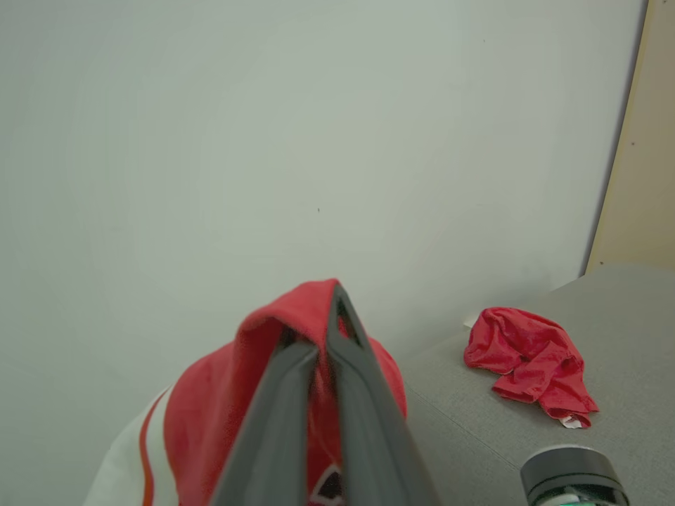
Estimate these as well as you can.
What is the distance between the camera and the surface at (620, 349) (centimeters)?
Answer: 63.6
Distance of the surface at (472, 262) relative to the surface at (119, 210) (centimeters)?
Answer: 94.7
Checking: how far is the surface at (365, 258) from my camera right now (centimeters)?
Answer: 81.0
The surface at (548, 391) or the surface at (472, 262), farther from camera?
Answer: surface at (472, 262)
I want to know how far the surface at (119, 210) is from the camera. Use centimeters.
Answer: 49.1
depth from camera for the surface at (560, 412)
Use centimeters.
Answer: 48.5
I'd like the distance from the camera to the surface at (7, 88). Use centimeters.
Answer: 38.6
